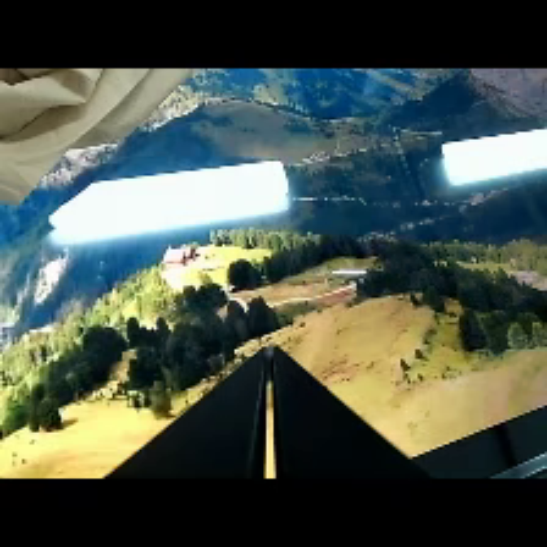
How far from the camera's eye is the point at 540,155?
66.9 cm

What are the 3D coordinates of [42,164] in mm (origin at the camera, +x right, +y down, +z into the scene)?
(-163, -91, 451)

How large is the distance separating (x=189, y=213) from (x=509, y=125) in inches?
15.46

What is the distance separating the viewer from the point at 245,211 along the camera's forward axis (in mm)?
541

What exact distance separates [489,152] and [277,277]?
29.9 centimetres

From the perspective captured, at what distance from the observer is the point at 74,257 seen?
0.486 meters

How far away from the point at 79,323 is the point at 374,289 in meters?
0.269

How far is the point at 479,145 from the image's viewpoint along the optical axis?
0.645 metres

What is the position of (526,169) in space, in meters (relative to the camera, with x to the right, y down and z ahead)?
(0.304, -0.127, 0.656)

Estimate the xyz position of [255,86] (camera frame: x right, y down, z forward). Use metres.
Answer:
(0.000, -0.197, 0.587)

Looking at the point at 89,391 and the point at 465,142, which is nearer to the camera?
the point at 89,391

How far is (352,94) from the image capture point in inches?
24.29

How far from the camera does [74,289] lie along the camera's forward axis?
1.571 feet

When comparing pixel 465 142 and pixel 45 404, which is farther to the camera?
pixel 465 142

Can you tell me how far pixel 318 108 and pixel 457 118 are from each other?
0.539 feet

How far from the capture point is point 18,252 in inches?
18.83

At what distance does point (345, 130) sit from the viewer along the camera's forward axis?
599 mm

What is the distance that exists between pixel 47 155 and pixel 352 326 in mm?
296

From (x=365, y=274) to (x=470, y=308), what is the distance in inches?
4.48

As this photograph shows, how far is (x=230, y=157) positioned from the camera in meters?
0.554
